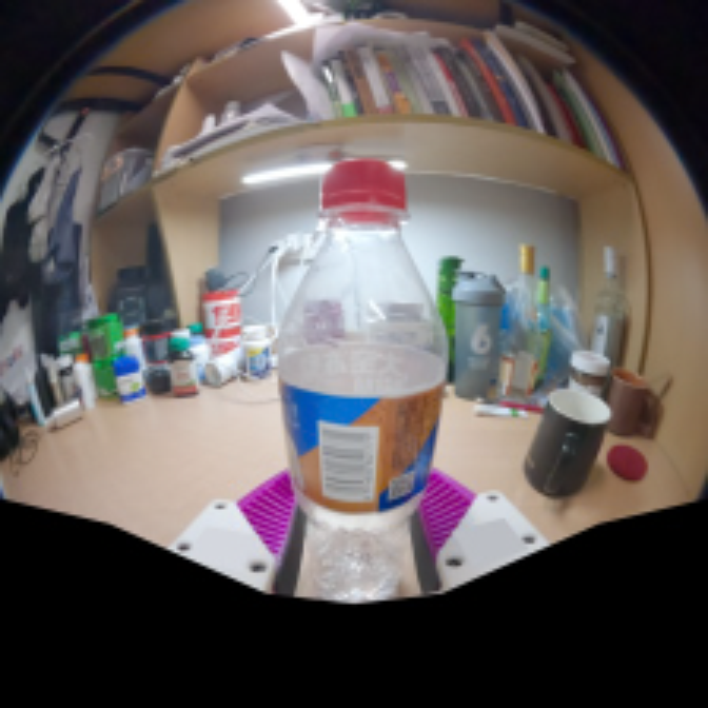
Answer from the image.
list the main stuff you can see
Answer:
plastic bottle, mugs, shaker, books, glass bottles, small jars
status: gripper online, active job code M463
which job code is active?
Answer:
M463
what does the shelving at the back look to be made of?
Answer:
It looks like light wood or a wood-effect board.
Give the depth of the dark cylindrical mug at [570, 440] relative to the camera. (in meters)
Answer:
0.193 metres
Depth to the pale wooden desk at [143, 469], please. (in meters)
Answer:
0.242 metres
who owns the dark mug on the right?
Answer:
can't tell from the photo
In this picture, how far from the camera is the wooden shelf at [412, 134] in meters?
Answer:
0.341 metres
